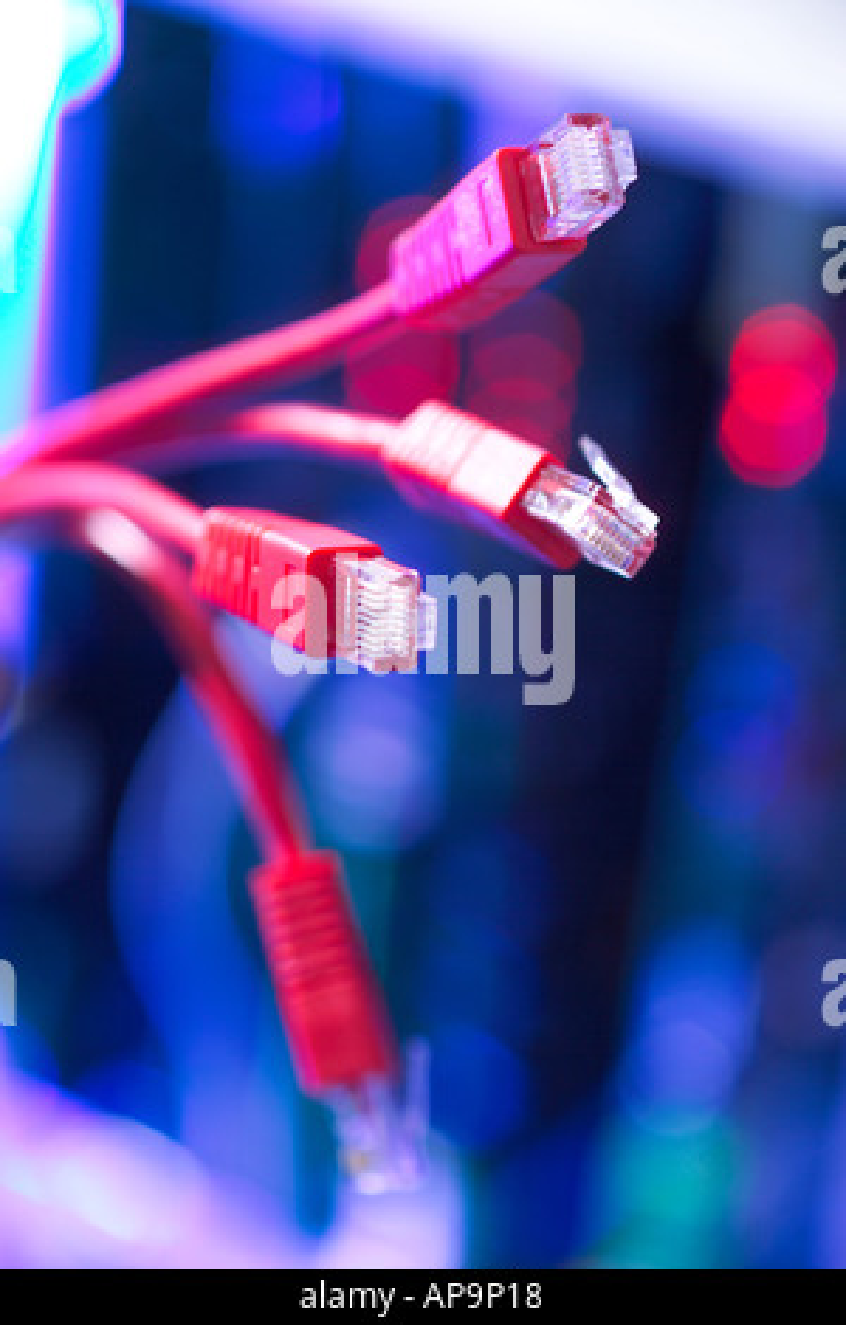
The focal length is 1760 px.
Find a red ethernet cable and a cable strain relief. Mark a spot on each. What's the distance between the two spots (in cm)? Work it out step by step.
Red ethernet cable: at (289, 889), depth: about 20.0 cm
Cable strain relief: at (322, 974), depth: about 19.6 cm
Gap across the image: about 1.0 cm
Depth gap = 20.0 - 19.6 = 0.4 cm
Total distance = sqrt(gap across the image^2 + depth gap^2) = sqrt(1.0^2 + 0.4^2) = 1.1 cm
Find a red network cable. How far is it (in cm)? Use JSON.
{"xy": [207, 678], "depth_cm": 20.8}
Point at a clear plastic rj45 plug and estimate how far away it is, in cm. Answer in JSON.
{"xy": [596, 514], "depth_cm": 17.8}
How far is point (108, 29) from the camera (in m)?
0.210
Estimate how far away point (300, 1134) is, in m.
0.231
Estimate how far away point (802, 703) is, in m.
0.230
